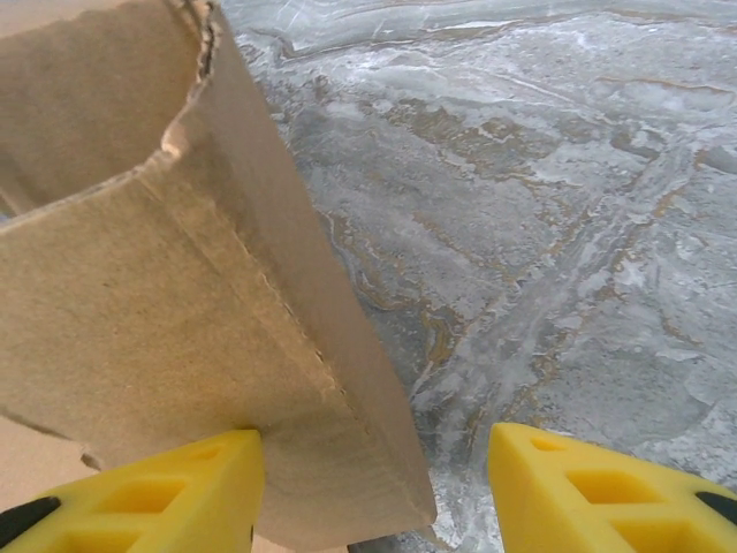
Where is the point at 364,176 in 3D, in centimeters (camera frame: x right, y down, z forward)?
(-0.4, -6.6, 29.7)

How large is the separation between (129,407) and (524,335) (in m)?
0.172

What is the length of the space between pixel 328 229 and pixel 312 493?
0.615 feet

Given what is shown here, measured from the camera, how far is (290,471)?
4.32 inches

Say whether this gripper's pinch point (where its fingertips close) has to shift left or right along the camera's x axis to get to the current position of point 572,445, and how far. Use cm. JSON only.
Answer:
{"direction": "right", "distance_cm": 3.5}

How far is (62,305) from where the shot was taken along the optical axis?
6.7 cm

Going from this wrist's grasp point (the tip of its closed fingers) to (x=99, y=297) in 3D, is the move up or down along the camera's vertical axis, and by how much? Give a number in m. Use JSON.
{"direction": "up", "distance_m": 0.032}

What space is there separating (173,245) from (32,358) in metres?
0.037

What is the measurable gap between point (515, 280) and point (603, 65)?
0.505 ft

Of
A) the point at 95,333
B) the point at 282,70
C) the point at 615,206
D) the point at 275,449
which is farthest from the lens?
the point at 282,70

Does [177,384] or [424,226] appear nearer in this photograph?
[177,384]

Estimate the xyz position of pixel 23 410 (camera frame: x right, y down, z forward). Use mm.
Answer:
(-66, 25, 84)

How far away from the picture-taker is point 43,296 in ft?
0.213

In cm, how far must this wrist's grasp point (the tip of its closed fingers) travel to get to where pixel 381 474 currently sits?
2.8

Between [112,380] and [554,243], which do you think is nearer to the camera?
[112,380]

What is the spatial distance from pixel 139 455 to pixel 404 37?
1.154ft

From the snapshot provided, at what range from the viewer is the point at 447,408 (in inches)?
8.14

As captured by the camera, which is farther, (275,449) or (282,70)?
(282,70)

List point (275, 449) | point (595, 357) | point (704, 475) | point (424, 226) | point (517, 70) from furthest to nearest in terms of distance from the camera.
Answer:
point (517, 70) → point (424, 226) → point (595, 357) → point (704, 475) → point (275, 449)

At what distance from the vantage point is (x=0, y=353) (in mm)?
72

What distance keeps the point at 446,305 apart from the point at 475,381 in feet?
0.139

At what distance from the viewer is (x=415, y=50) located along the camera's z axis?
342 millimetres

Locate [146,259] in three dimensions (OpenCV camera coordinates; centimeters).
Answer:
(-3.1, -0.2, 6.3)

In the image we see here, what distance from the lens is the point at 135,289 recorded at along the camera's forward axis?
66 millimetres

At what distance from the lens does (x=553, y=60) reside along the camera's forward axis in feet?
0.939

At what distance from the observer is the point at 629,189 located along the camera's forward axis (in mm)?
226

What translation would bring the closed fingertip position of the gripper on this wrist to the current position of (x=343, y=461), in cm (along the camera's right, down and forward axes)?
(-0.7, 0.9, 1.5)
